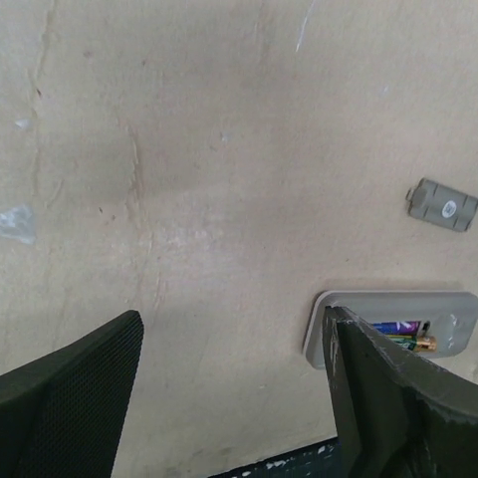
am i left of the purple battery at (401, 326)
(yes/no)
yes
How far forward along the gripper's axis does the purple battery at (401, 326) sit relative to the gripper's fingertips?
Approx. 5.8 centimetres.
